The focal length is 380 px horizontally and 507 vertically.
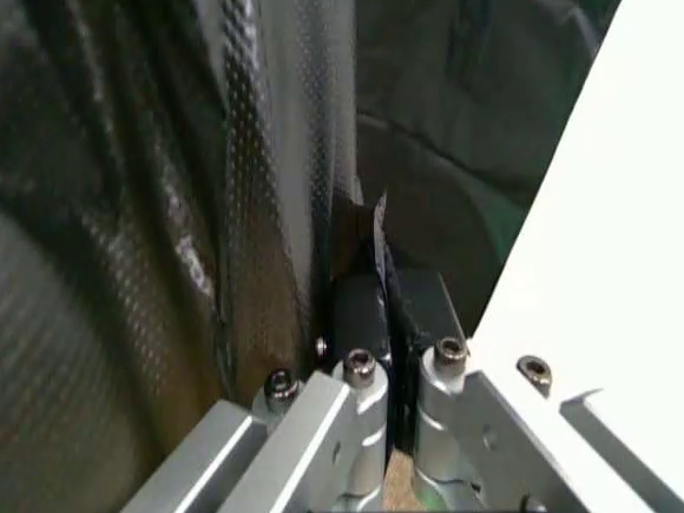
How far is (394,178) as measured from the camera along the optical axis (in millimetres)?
369

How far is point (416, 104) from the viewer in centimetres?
34.2

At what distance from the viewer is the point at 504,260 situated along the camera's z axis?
34.5 cm

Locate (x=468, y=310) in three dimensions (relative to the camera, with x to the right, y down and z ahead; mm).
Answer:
(123, 40, 375)

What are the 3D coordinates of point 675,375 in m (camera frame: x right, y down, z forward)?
(0.340, 0.091, 0.393)

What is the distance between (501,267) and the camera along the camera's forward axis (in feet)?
1.144

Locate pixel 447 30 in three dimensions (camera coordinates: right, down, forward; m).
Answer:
(0.086, -0.139, 0.314)

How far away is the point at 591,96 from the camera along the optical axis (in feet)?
1.061

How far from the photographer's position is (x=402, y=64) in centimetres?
34.0

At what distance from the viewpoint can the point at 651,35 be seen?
0.297m

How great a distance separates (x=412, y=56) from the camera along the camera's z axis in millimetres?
335

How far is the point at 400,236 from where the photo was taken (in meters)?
0.385
